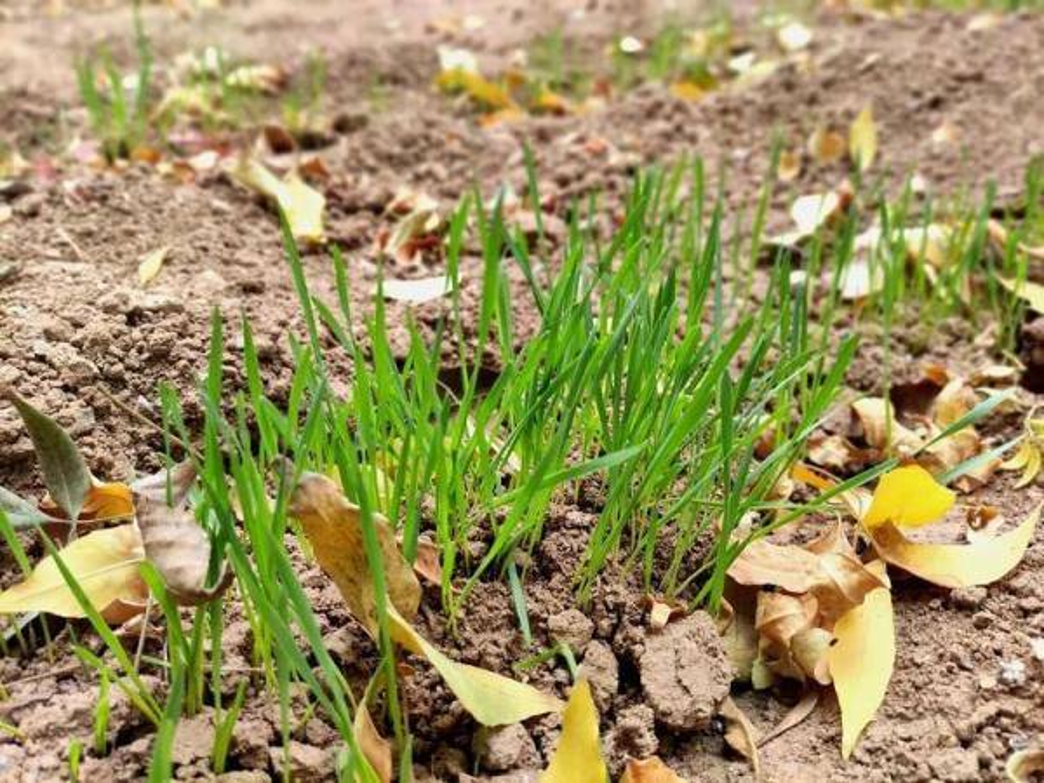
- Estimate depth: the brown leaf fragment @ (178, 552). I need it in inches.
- Its depth is about 18.6 in.
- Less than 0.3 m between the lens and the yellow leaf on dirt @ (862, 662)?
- no
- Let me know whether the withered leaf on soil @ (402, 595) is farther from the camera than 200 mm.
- yes
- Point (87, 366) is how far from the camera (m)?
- It's 0.581 m away.
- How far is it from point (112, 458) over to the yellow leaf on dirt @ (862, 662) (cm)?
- They're about 23.9 cm apart.
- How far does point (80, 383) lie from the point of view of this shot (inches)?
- I'd say 22.8 in.
